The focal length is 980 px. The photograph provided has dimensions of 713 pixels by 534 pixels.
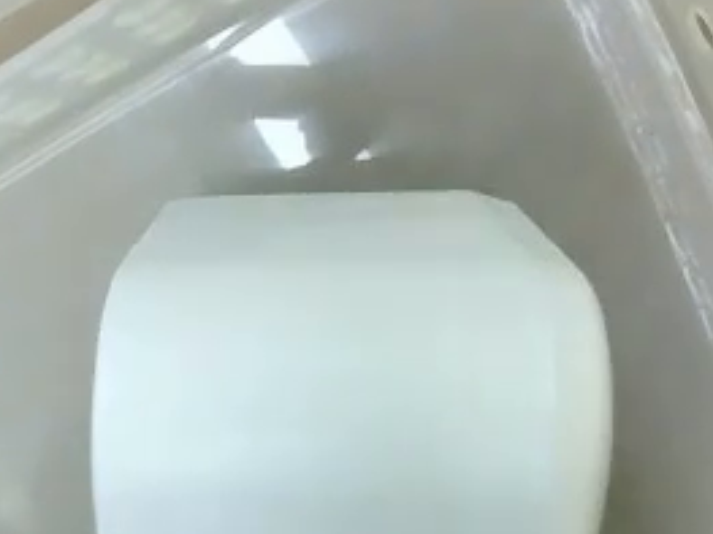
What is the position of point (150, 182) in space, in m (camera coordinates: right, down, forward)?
(-0.033, -0.014, 0.158)

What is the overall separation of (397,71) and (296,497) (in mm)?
95

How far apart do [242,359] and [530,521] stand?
27 millimetres

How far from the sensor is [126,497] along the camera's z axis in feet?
0.248

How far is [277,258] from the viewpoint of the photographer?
85 millimetres

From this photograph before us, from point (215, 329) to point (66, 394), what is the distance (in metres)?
0.095

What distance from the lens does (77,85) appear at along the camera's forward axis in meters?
0.151

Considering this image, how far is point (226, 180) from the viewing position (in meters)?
0.158

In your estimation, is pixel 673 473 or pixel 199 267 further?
pixel 673 473

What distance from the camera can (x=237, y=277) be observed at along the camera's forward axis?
0.270 ft

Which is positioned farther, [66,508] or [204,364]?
[66,508]

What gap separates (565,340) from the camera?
80 mm

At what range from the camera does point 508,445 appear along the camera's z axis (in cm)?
7.7

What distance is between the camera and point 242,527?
0.077 metres

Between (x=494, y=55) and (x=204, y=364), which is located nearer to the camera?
(x=204, y=364)

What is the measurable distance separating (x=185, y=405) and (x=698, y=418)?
0.392 ft

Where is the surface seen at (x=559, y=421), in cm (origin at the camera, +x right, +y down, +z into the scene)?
(1.7, 1.2, 7.8)

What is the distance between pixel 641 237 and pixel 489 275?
8.7 cm

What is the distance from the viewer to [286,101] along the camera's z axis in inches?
6.16

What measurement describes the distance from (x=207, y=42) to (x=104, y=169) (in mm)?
27

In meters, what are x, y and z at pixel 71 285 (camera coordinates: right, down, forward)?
(-0.048, 0.003, 0.161)
